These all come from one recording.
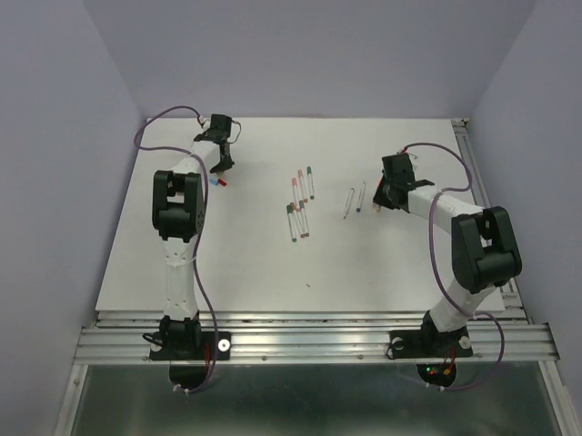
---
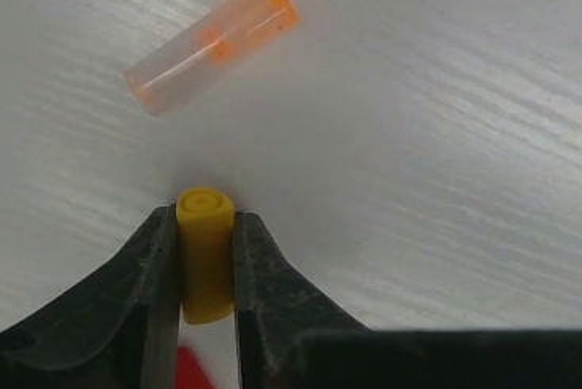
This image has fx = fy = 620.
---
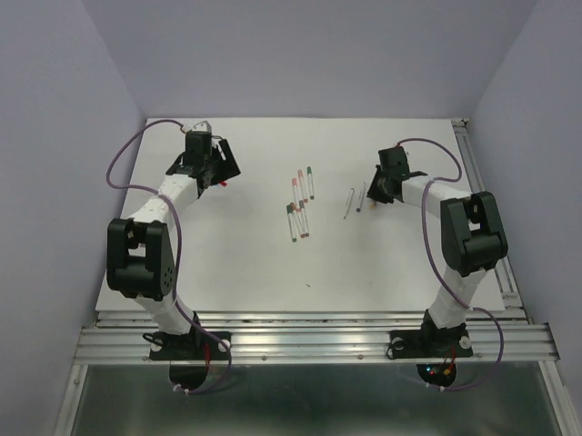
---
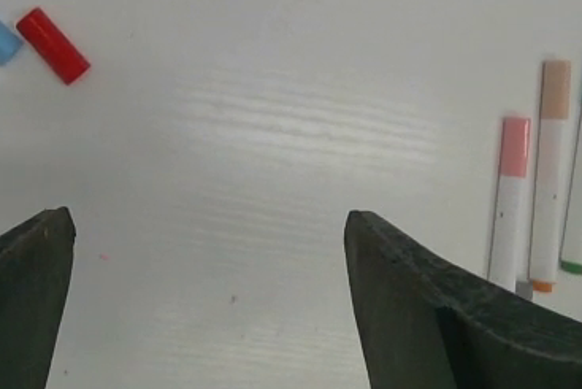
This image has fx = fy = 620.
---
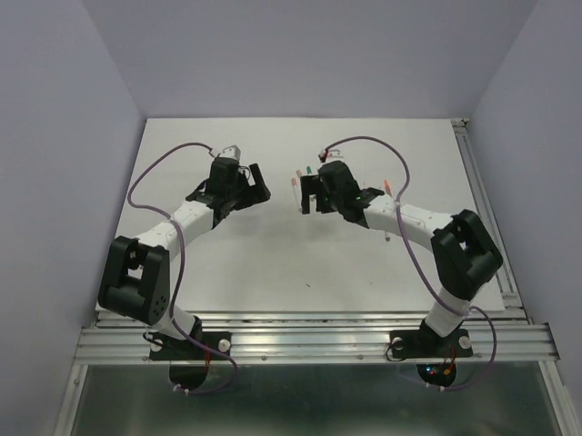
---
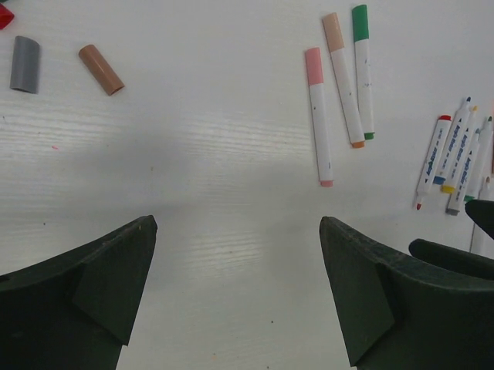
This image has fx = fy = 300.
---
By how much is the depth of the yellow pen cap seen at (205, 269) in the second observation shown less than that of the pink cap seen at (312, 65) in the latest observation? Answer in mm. 124 millimeters
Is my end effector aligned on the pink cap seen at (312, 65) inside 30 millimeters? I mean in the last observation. No
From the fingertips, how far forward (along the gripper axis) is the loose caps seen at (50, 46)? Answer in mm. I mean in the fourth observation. 100 millimeters
